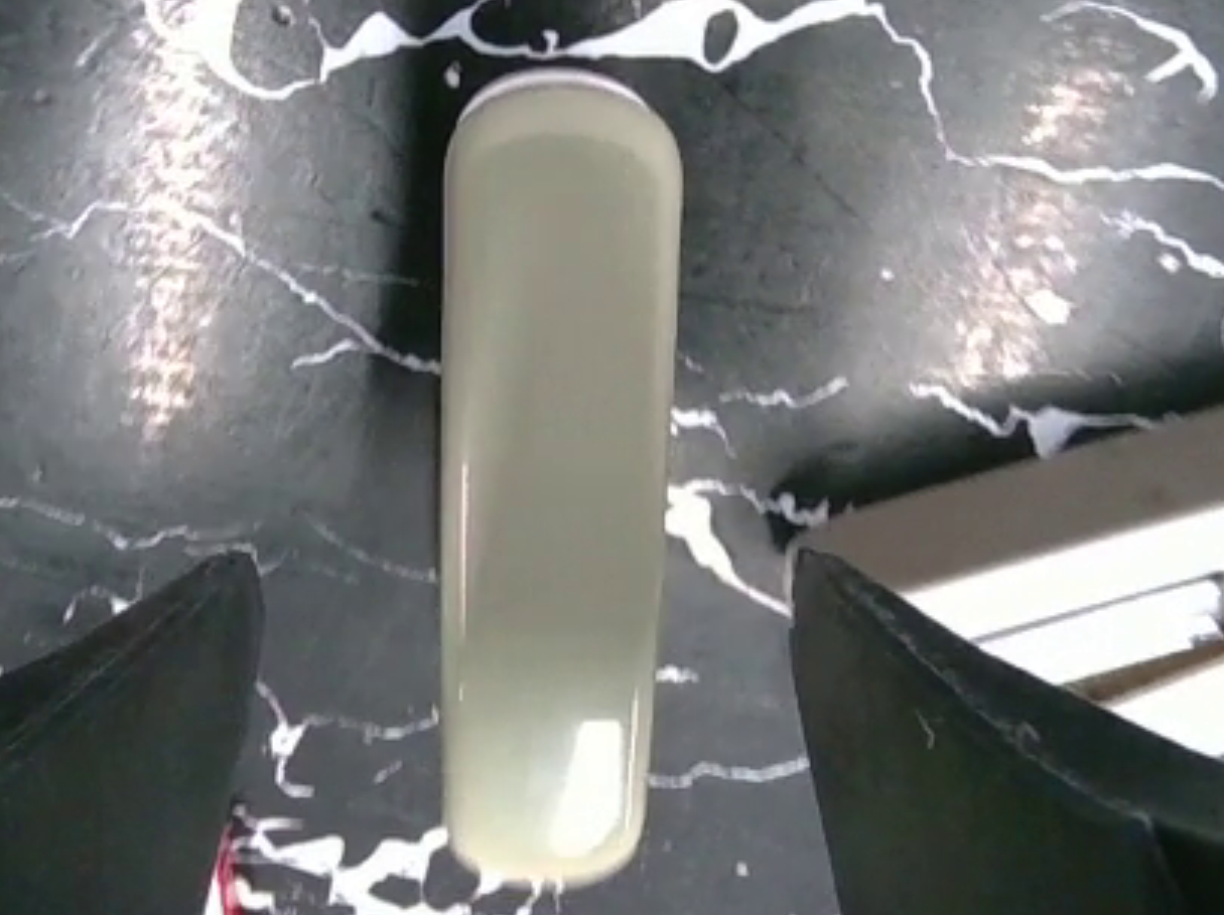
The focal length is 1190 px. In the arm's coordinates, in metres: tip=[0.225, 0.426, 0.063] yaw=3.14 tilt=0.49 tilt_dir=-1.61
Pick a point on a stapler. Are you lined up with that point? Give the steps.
Stapler: pixel (557, 472)
Spot straight below the gripper: (521, 580)
Gap right in the image ≈ 0.004 m
Gap up in the image ≈ 0.015 m
Image right, in the arm's axes = (cos(yaw), sin(yaw)) = (cos(3.14), sin(3.14)) = (-1.000, 0.002)
Image up, in the arm's axes = (-sin(yaw), cos(yaw)) = (-0.002, -1.000)
Move = gap right * image right + gap up * image up = 0.004 * (-1.000, 0.002) + 0.015 * (-0.002, -1.000) = (-0.004, -0.015) m
Target = tip + move = (0.225, 0.426) + (-0.004, -0.015) = (0.221, 0.411) m
Length of the move = sqrt((-0.004)^2 + (-0.015)^2) = 0.016 m
Lined up (within 0.02 m)? 0.016 < 0.02, so yes
